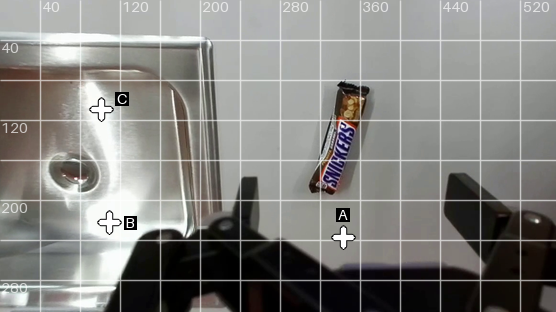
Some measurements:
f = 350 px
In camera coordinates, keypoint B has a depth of twenty-two inches.
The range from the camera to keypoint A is eighteen inches.
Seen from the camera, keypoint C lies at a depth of nineteen inches.
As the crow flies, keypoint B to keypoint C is seven inches.
